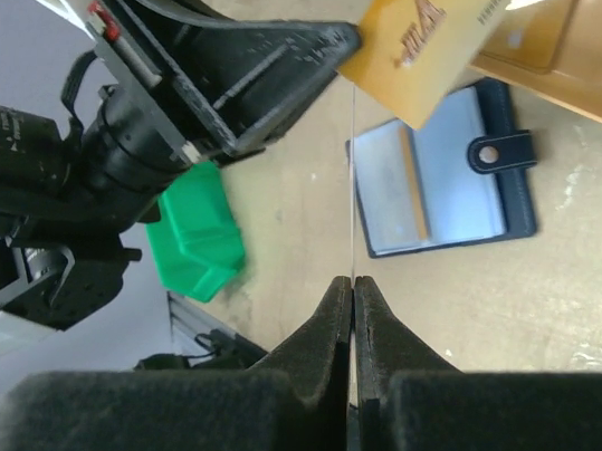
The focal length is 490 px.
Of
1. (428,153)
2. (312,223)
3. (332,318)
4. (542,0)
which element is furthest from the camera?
(312,223)

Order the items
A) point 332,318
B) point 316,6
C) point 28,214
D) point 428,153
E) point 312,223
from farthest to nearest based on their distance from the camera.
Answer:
point 312,223 → point 316,6 → point 428,153 → point 28,214 → point 332,318

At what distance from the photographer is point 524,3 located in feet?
0.856

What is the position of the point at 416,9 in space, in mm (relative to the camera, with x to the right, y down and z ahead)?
(51, -95, 210)

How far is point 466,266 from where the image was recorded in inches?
13.16

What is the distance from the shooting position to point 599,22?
23.1 cm

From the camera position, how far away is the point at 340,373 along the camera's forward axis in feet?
0.250

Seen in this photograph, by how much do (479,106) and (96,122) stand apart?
0.736 feet

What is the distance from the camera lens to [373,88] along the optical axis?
0.232 metres

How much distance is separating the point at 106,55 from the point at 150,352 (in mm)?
743

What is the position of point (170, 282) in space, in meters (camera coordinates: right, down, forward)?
(-0.174, 0.078, 0.678)

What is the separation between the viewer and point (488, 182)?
295 millimetres

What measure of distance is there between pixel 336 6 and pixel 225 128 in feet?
0.739

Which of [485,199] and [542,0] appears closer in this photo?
[542,0]

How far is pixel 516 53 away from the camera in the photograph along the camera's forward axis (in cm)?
26.8

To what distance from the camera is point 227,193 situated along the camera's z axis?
64.8 centimetres

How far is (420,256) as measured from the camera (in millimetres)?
370

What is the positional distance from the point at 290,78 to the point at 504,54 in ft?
0.432

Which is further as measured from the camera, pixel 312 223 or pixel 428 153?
pixel 312 223

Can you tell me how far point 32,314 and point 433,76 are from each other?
0.293 metres

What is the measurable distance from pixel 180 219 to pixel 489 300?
0.395 meters

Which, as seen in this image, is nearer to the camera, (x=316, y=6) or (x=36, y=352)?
(x=316, y=6)

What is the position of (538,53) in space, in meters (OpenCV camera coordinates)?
(0.133, -0.096, 0.257)
